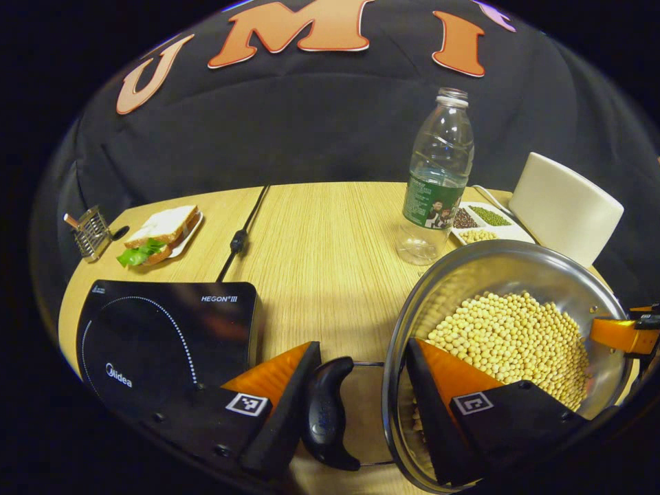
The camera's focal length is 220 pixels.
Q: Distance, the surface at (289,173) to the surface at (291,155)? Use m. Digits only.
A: 0.047
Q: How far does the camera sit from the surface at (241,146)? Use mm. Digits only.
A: 412
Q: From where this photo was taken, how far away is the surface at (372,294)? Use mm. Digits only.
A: 211
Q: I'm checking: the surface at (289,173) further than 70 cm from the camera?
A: Nope.
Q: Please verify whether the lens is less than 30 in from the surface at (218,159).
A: Yep.
